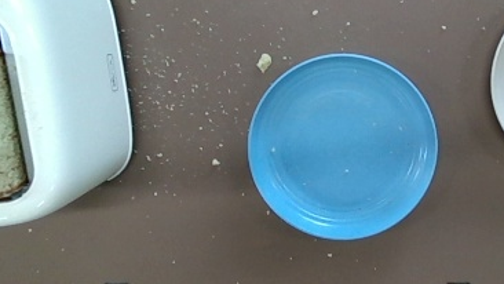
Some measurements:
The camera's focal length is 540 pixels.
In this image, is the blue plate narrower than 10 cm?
no
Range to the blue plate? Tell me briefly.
That's 57.1 cm.
